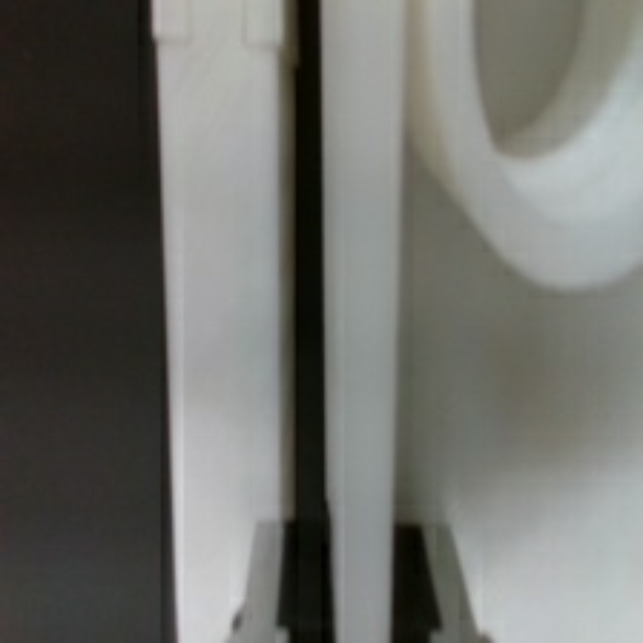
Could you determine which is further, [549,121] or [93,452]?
[93,452]

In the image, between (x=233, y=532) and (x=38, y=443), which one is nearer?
(x=233, y=532)

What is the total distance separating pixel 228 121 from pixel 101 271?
48 millimetres

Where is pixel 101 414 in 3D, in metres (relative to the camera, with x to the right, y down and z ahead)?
(-0.056, 0.014, 0.114)

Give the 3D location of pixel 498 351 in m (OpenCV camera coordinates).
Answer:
(0.031, 0.004, 0.081)

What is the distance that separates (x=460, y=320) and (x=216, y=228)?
0.147ft

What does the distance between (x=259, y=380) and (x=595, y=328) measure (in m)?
0.06

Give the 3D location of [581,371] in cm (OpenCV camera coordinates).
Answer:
(4.5, 0.6, 8.1)

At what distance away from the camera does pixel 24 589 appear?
0.397 ft

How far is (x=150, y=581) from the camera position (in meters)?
0.12

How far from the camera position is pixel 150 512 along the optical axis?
0.12m

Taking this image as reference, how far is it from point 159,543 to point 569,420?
0.10 m

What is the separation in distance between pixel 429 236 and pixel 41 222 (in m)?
0.09

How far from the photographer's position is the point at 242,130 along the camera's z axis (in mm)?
80

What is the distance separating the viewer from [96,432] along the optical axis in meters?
0.11

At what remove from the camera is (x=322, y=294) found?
0.268ft

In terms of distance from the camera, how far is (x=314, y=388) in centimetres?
8.4

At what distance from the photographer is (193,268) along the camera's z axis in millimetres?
83

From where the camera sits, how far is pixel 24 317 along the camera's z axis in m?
0.11

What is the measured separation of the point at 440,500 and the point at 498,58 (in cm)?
4.5

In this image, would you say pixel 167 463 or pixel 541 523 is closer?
pixel 541 523
